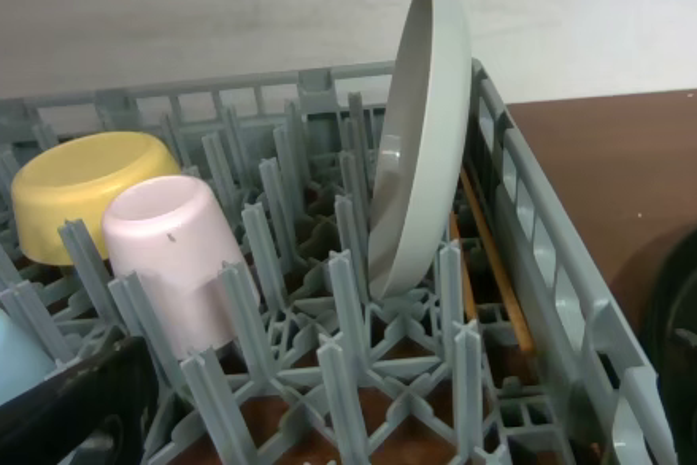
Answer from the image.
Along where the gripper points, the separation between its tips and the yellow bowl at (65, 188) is 22 cm.
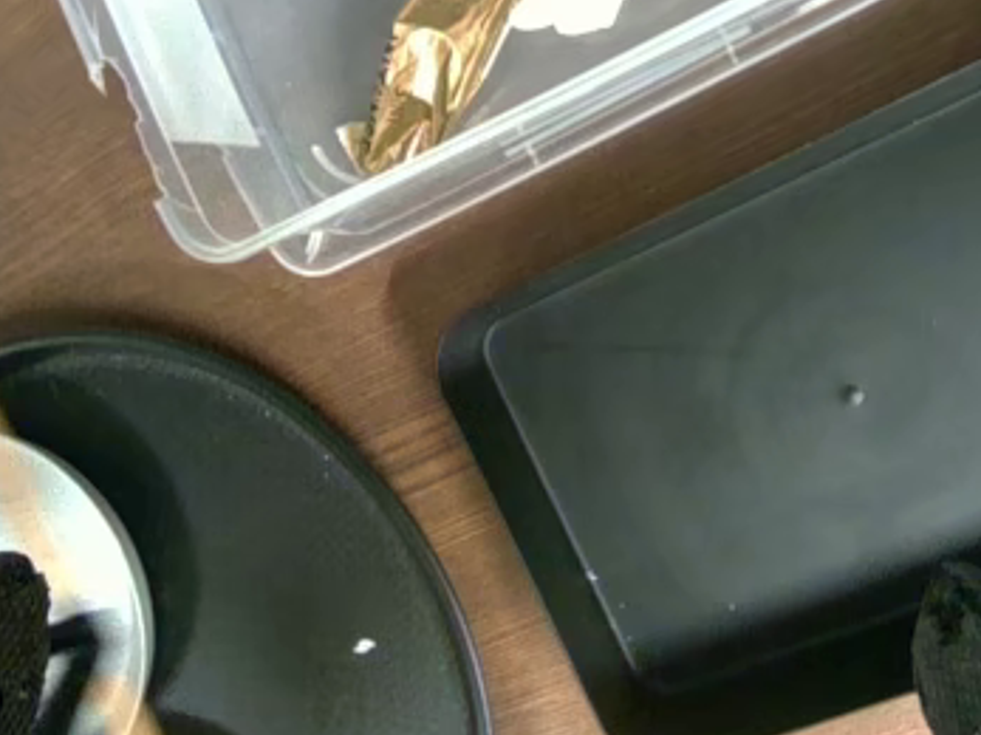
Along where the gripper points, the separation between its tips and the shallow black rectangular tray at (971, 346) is 22 cm.
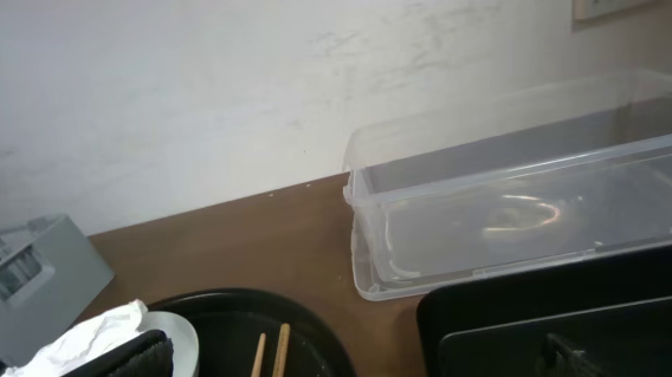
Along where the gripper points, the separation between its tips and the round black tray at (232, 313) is 23 cm.
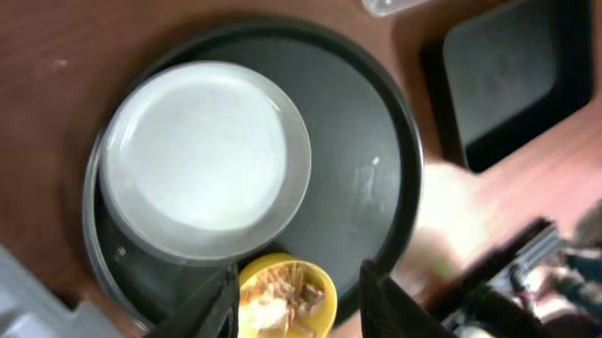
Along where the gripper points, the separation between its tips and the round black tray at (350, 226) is 24 cm.
